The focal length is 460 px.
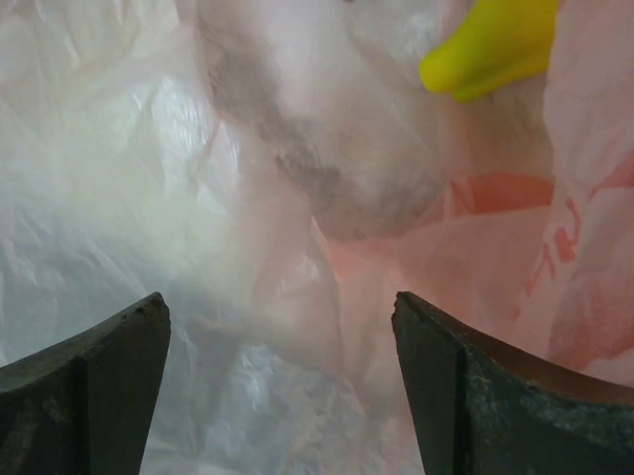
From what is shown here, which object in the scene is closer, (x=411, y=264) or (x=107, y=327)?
(x=107, y=327)

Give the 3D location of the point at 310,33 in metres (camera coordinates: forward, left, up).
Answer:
(0.180, 0.003, 0.081)

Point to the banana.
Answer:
(489, 39)

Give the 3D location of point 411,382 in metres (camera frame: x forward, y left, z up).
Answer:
(0.131, -0.027, -0.041)

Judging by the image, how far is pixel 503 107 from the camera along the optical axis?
167mm

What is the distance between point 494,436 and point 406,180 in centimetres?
11.7

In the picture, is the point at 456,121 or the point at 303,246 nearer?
the point at 456,121

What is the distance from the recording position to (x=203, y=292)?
231 mm

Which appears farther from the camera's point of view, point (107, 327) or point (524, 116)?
point (524, 116)

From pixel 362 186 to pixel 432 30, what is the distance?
0.062m

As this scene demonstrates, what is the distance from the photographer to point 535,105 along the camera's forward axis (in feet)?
0.535

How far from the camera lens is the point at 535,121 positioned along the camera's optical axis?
0.539 ft

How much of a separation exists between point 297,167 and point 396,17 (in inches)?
2.70

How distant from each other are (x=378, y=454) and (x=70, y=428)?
16.6cm

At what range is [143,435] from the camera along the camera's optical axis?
0.387 ft

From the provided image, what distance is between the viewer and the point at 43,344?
273 millimetres

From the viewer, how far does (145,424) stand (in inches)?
4.75

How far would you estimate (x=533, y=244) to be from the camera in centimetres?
16.8
